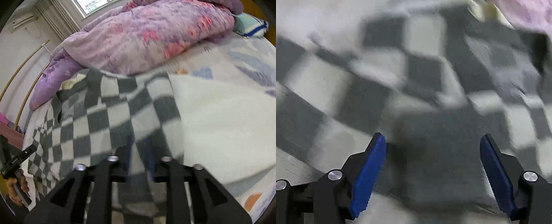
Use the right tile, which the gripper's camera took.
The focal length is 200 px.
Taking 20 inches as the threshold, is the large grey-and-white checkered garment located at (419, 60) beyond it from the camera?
nope
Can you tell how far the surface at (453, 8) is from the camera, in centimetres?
About 22.4 centimetres from the camera.
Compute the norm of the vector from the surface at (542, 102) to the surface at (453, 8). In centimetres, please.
That's roughly 17.6 centimetres.
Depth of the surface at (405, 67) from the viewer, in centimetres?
Roughly 17.6 centimetres.
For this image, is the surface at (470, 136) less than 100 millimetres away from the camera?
nope
